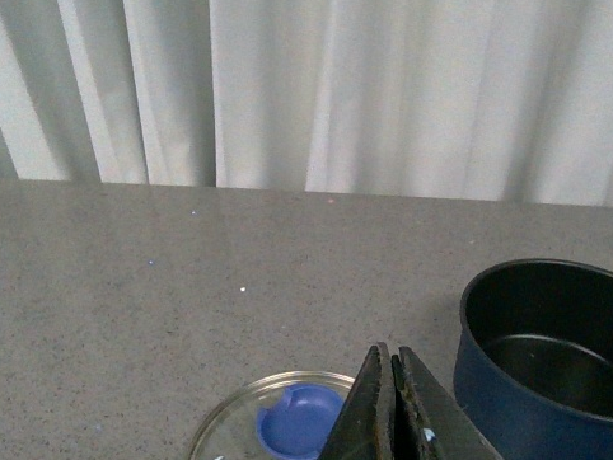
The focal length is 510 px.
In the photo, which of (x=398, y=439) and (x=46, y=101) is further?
(x=46, y=101)

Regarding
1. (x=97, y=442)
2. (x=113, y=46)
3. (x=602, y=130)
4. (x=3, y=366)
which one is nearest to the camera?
(x=97, y=442)

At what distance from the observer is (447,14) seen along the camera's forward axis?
0.587m

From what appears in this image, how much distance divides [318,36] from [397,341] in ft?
1.291

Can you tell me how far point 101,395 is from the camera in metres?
0.405

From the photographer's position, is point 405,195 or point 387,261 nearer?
point 387,261

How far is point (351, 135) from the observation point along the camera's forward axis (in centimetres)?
69.5

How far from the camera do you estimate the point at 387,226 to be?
0.643 metres

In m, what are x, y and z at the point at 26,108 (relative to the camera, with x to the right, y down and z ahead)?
(-0.373, -0.161, 0.710)

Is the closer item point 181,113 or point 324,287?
point 324,287

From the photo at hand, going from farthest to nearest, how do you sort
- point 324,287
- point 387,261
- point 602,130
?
point 602,130 → point 387,261 → point 324,287

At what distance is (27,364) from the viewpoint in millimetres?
441

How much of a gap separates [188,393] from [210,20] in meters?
0.447

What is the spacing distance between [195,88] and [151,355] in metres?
0.400

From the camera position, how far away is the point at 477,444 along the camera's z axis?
0.223ft

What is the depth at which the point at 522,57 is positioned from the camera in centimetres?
60.2

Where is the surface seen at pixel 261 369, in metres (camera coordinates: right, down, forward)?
(-0.038, 0.118, 0.426)

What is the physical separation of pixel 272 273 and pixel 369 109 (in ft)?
0.893

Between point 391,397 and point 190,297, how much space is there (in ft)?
1.507

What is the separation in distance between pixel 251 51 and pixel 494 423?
518mm

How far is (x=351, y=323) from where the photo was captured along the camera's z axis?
0.475m

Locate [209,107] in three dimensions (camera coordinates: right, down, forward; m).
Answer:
(-0.134, -0.171, 0.729)

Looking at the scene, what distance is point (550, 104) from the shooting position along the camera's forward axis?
2.108 feet
